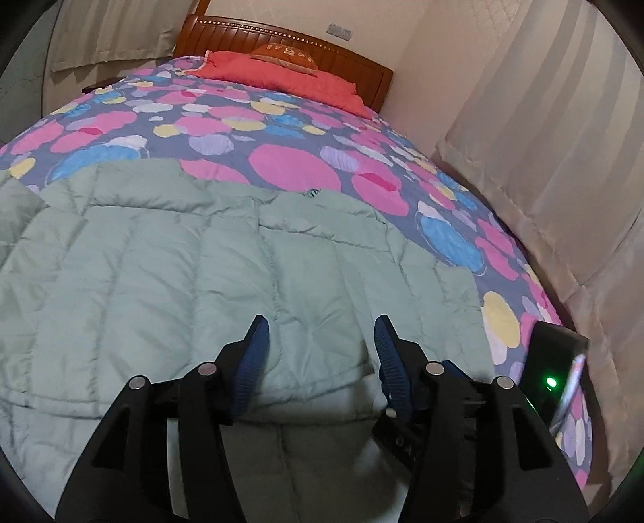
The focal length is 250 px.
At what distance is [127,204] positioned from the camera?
0.17 metres

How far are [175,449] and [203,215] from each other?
0.18 metres

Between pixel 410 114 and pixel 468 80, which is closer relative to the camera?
pixel 468 80

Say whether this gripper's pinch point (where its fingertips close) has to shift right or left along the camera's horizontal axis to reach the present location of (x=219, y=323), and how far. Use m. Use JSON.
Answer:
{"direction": "left", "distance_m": 0.061}

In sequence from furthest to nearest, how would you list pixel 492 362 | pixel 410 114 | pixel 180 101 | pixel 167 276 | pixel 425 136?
pixel 410 114, pixel 425 136, pixel 180 101, pixel 492 362, pixel 167 276

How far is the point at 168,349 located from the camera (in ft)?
0.38

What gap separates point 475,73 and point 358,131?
687 millimetres

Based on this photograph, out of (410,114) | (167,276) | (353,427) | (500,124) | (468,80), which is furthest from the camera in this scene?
(410,114)

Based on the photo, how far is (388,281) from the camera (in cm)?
24.4

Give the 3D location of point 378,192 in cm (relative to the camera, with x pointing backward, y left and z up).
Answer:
(-43.2, -10.1, 12.4)

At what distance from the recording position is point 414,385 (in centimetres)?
7.1

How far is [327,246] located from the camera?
9.46 inches

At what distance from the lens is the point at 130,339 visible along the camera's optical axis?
107 millimetres

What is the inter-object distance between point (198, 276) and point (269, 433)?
114 mm

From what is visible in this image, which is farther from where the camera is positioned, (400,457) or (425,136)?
(425,136)

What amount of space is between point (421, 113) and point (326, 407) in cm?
141.3

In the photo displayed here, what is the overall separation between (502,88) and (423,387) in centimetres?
104.1

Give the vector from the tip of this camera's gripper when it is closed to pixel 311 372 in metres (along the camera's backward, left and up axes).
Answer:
(-0.003, 0.006, -0.030)

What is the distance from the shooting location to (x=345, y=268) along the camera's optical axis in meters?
0.23

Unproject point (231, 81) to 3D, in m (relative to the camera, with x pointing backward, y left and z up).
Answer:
(-0.865, 0.421, 0.824)

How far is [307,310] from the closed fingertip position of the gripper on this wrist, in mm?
39

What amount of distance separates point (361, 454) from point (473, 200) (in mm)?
838

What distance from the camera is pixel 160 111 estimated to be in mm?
393

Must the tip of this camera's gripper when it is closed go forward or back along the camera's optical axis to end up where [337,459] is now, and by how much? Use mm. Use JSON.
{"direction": "back", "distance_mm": 22}

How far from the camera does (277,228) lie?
232 mm

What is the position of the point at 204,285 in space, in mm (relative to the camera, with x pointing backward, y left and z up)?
(-156, 81, -17)
